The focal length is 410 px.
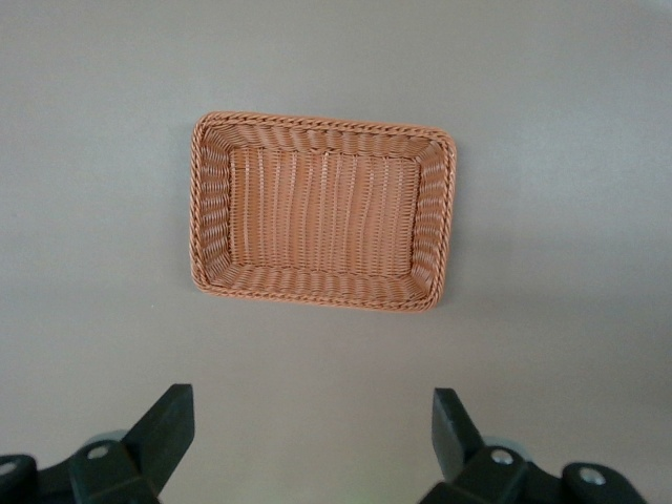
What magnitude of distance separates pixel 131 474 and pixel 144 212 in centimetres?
57.4

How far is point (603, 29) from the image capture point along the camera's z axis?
552 millimetres

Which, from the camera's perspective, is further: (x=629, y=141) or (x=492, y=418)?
(x=492, y=418)

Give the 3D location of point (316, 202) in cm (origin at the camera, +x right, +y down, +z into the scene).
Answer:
(-3.3, -8.0, 59.6)

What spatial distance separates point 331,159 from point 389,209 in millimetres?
111

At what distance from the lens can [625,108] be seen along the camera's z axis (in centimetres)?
56.7

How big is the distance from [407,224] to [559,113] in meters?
0.26

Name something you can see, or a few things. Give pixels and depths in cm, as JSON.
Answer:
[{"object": "basket", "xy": [201, 210], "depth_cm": 54.9}]

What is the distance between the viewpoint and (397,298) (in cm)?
56.9

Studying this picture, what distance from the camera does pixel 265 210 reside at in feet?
1.97

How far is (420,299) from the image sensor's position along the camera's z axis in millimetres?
560

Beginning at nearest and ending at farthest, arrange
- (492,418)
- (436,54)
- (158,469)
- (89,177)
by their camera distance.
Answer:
(158,469)
(436,54)
(89,177)
(492,418)

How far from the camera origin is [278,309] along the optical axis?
624 millimetres

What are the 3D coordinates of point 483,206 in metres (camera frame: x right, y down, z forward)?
(0.210, -0.073, 0.592)

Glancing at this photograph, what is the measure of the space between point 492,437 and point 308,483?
30.9cm

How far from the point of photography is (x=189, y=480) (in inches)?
26.46

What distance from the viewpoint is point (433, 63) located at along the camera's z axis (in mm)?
564

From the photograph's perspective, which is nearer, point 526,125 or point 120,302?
point 526,125
